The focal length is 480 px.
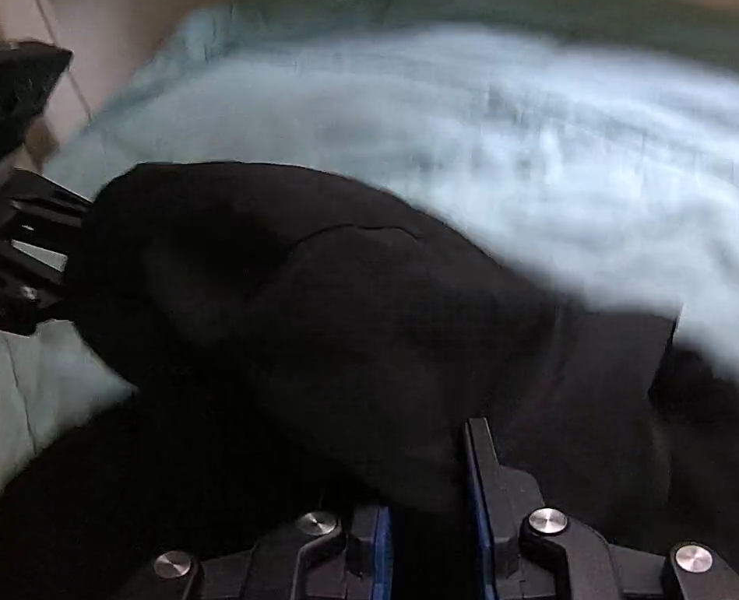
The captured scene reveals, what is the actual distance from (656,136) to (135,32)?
3.360 ft

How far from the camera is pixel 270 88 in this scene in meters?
0.697

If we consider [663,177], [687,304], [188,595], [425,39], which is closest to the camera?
[188,595]

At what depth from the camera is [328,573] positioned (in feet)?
0.254

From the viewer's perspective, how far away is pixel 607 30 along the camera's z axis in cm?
55.7

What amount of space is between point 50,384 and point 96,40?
2.478 feet

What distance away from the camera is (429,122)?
0.554 meters

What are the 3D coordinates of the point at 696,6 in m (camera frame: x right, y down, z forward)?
(0.463, -0.443, 0.481)

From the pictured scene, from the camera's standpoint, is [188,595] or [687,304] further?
[687,304]

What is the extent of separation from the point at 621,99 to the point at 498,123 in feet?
0.554

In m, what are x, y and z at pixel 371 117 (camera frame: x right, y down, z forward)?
(-0.002, -0.232, 0.581)

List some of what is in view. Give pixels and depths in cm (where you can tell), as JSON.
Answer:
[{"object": "quilt", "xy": [663, 164], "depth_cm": 41.6}, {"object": "black garment", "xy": [351, 321]}]

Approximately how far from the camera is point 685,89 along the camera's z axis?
475 millimetres

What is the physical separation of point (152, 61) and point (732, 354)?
1022 millimetres

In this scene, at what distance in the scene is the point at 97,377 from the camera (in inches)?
15.55

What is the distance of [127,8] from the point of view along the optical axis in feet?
2.646

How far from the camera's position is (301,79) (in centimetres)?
68.8

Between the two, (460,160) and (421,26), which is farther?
(421,26)
